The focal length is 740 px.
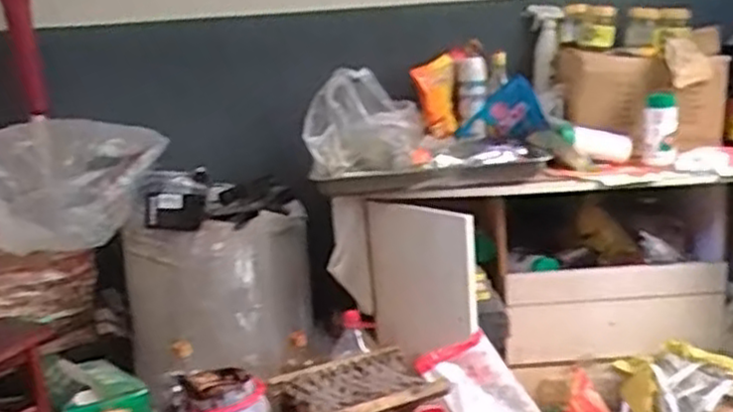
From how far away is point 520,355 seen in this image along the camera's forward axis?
5.187ft

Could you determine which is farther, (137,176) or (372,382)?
(137,176)

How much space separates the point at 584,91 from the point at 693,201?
14.13 inches

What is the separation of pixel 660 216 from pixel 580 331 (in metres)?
0.323

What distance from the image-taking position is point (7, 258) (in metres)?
1.556

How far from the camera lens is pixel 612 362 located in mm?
1597

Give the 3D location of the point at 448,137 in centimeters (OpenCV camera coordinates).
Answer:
(18.6, -15.5, 167.7)

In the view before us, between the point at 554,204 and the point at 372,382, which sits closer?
the point at 372,382

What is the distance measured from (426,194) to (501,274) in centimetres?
29.1

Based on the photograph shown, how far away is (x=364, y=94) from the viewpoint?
1512 millimetres

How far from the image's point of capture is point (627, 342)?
157.8 cm

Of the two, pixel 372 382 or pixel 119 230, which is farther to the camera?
pixel 119 230

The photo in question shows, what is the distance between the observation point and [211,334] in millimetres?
1593

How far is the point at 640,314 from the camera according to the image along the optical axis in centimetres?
156.2

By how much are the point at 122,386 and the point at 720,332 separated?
1235mm

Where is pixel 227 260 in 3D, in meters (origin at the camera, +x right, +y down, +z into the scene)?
(-0.279, 0.111, 1.501)

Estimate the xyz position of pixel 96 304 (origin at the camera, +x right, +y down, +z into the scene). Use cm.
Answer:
(-61.0, 22.3, 169.1)

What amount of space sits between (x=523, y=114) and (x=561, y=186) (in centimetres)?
20.0

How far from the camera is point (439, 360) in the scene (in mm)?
1369

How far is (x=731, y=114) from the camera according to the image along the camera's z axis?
5.238 feet

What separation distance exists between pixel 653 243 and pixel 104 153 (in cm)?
115.5
